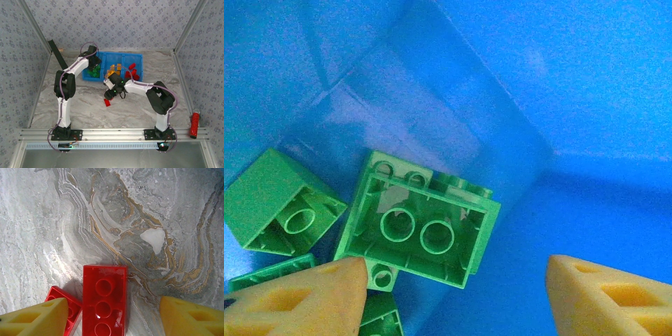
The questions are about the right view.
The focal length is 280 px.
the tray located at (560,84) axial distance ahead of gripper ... 2.7 inches
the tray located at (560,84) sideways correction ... 2.0 inches to the right
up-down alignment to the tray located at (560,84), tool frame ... 2.0 inches up
